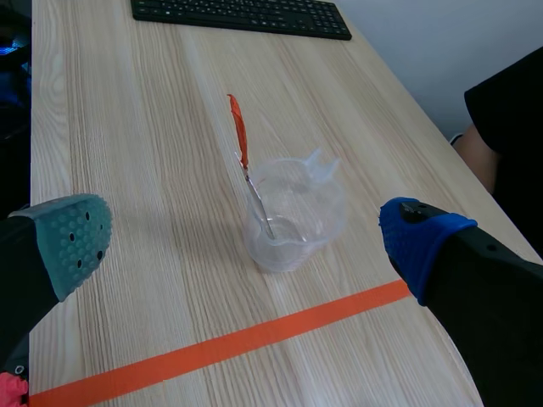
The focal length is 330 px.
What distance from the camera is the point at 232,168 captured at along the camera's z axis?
0.409 m

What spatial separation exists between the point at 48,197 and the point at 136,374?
0.634 ft

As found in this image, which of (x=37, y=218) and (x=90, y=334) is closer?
(x=37, y=218)

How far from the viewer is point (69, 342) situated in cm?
26.3

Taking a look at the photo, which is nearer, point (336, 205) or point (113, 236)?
point (113, 236)

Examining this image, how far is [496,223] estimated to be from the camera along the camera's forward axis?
48.1 centimetres

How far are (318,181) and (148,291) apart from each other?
0.632 ft

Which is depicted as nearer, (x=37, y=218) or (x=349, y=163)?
(x=37, y=218)

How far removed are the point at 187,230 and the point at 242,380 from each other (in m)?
0.153

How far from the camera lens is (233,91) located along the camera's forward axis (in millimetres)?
492

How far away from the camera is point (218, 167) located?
40.5 cm

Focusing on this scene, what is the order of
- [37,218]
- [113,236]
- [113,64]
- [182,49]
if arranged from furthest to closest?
[182,49]
[113,64]
[113,236]
[37,218]

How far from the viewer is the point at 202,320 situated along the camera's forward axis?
0.983 feet

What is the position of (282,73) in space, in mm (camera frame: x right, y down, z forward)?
(10, -214, 552)

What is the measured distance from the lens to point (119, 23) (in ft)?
1.680

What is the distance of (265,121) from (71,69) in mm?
265

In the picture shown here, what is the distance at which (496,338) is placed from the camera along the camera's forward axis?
0.228 ft

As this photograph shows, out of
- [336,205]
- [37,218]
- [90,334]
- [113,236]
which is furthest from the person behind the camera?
[336,205]

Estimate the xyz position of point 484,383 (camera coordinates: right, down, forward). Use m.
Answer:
(0.047, 0.041, 0.073)

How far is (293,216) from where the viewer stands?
0.391 metres

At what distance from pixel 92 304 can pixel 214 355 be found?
0.374 feet

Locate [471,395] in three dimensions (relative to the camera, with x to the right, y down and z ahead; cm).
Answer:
(19.4, 19.3, 32.6)

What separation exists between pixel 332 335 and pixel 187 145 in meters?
0.274
